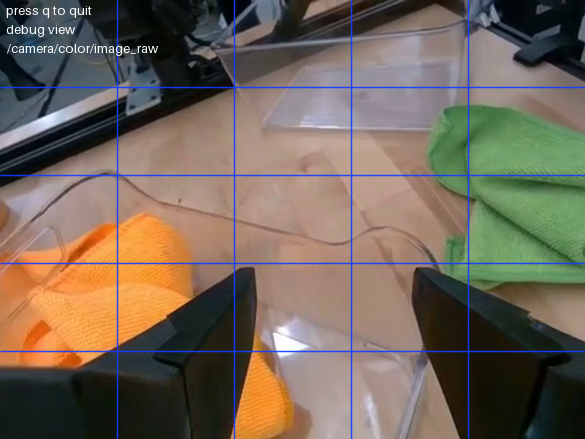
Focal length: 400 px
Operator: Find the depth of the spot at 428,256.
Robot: 27.4 cm
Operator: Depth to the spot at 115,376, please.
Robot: 4.2 cm
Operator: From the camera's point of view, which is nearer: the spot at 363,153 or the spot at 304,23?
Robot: The spot at 363,153
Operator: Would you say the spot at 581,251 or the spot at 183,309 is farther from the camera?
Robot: The spot at 581,251
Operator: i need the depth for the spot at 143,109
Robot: 53.1 cm
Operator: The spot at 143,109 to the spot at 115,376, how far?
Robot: 54.6 cm
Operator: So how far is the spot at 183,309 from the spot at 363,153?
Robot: 31.2 cm
